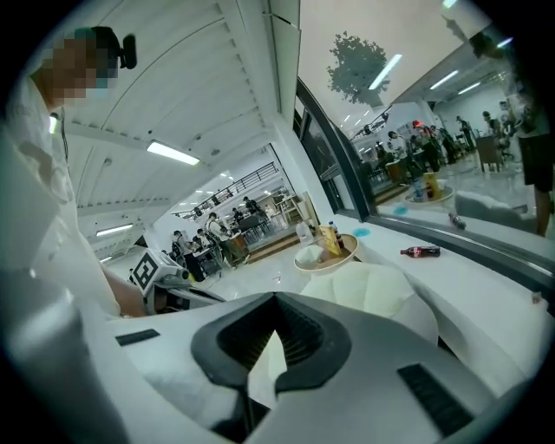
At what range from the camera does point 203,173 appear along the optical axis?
3.239 m

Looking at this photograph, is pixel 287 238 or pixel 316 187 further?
pixel 287 238

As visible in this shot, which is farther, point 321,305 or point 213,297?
point 213,297

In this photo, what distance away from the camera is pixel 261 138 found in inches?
115.82

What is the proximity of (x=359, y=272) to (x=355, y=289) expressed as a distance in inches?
3.62

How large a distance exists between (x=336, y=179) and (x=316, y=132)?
0.842 m

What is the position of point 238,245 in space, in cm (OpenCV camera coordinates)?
(-100.9, 48.1, 327.9)

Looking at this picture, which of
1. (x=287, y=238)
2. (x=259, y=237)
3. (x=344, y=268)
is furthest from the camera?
(x=259, y=237)

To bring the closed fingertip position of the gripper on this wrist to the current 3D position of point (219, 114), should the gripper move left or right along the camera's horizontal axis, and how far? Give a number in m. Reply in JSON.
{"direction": "left", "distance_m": 0.982}

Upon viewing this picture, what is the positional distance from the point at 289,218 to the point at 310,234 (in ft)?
4.368

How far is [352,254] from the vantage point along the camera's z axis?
2.778 ft

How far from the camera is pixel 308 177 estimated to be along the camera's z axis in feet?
7.264

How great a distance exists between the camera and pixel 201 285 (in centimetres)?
291.8

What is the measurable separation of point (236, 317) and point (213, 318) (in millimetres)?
13

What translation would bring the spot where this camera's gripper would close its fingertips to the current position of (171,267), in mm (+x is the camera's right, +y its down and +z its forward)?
(-193, 23, 95)

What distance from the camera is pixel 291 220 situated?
3814 mm

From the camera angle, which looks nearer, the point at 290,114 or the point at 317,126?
the point at 317,126

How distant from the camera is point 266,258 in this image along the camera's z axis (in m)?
2.940

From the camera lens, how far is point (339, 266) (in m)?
0.825

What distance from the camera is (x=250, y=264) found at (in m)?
3.046

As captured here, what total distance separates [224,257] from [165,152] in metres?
2.568

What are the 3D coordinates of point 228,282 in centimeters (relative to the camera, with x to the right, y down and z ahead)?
(-102.7, 116.1, 255.7)

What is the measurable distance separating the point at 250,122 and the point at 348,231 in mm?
2848

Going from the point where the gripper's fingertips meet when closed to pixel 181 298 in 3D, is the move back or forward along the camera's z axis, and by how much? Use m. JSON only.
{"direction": "forward", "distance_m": 0.061}

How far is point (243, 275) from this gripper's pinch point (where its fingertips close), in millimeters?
2775

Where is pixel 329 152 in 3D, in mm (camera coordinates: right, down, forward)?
(668, -953, 1466)

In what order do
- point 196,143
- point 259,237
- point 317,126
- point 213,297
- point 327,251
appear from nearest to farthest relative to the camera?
point 213,297, point 327,251, point 317,126, point 196,143, point 259,237
